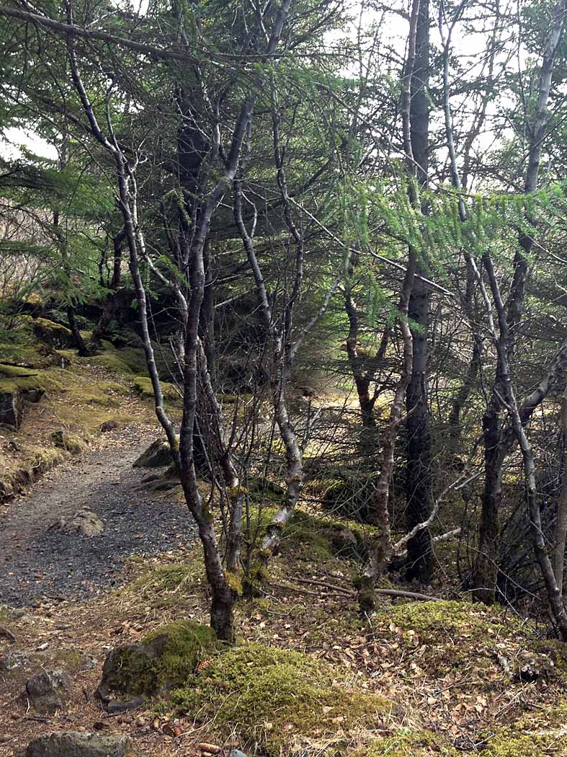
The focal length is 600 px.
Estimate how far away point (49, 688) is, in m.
3.742
